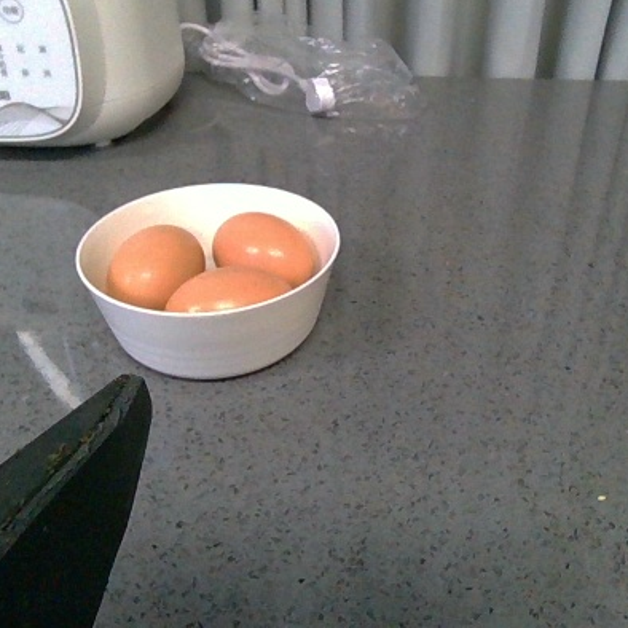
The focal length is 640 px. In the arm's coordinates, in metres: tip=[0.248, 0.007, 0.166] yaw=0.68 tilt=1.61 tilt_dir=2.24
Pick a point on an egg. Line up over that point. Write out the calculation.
Egg: at (150, 265)
Spot straight below the gripper: below the image
Error right in the image ≈ -0.097 m
Error up in the image ≈ 0.174 m
Image right, in the arm's axes = (cos(yaw), sin(yaw)) = (cos(0.68), sin(0.68)) = (0.778, 0.629)
Image up, in the arm's axes = (-sin(yaw), cos(yaw)) = (-0.629, 0.778)
Move = error right × image right + error up × image up = -0.097 × (0.778, 0.629) + 0.174 × (-0.629, 0.778) = (-0.185, 0.074) m
Goal = tip + move = (0.248, 0.007) + (-0.185, 0.074) = (0.063, 0.081) m
Distance to move = √((-0.185)² + 0.074²) = 0.199 m
Already lined up (within 0.02 m)? 0.199 ≥ 0.02, so no
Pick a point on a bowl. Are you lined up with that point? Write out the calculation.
Bowl: at (214, 345)
Spot straight below the gripper: below the image
Error right in the image ≈ -0.062 m
Error up in the image ≈ 0.130 m
Image right, in the arm's axes = (cos(yaw), sin(yaw)) = (cos(0.68), sin(0.68)) = (0.778, 0.629)
Image up, in the arm's axes = (-sin(yaw), cos(yaw)) = (-0.629, 0.778)
Move = error right × image right + error up × image up = -0.062 × (0.778, 0.629) + 0.130 × (-0.629, 0.778) = (-0.130, 0.062) m
Goal = tip + move = (0.248, 0.007) + (-0.130, 0.062) = (0.118, 0.069) m
Distance to move = √((-0.130)² + 0.062²) = 0.144 m
Lined up (within 0.02 m)? 0.144 ≥ 0.02, so no
